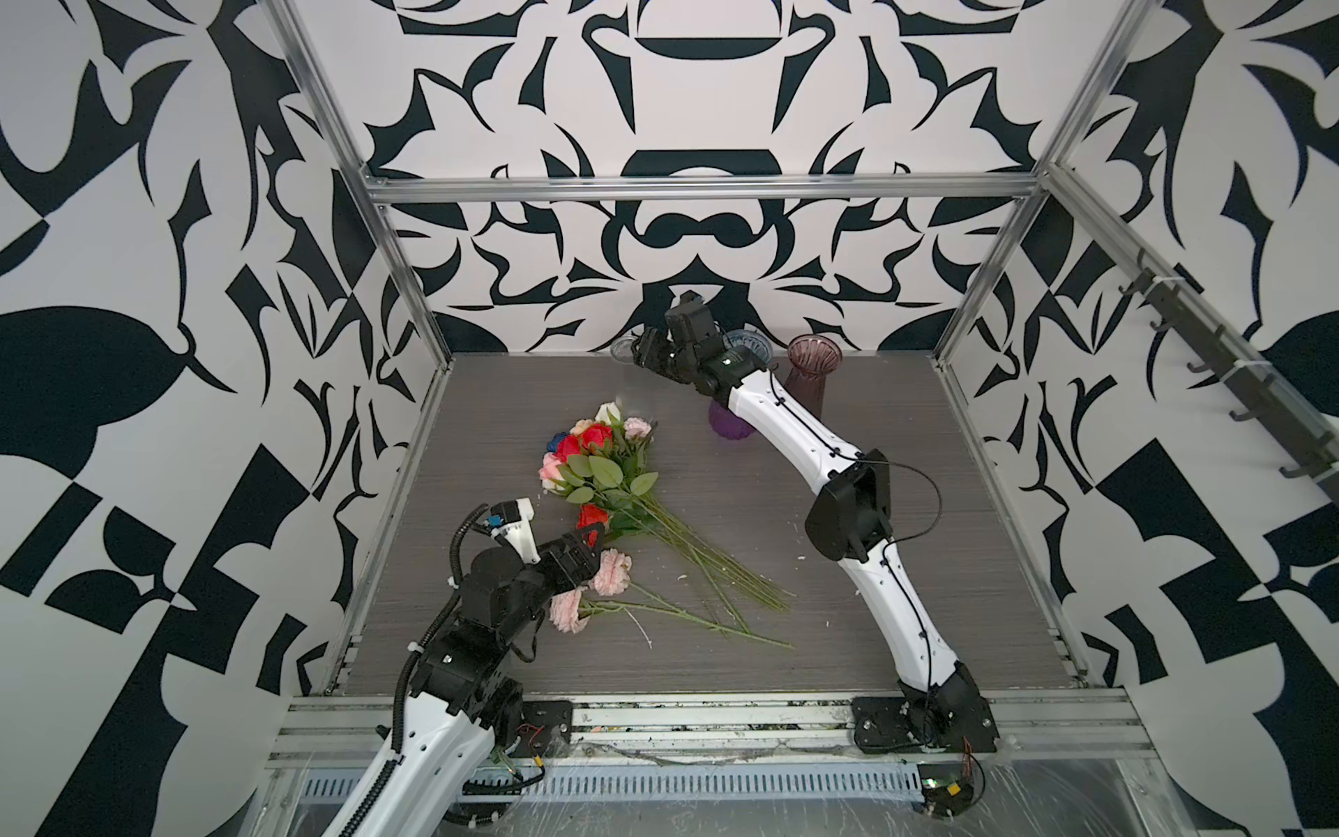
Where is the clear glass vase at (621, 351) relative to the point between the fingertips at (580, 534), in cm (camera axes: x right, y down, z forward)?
4.8, -29.2, 13.4
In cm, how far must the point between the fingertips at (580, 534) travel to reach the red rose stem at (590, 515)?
12.8
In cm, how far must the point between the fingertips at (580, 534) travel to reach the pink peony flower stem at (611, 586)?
12.5
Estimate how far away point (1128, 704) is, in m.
0.782
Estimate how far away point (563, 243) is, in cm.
106.9
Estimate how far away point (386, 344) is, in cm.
106.1
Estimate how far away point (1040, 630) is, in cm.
85.9
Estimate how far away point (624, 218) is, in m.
1.024
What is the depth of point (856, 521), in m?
0.647
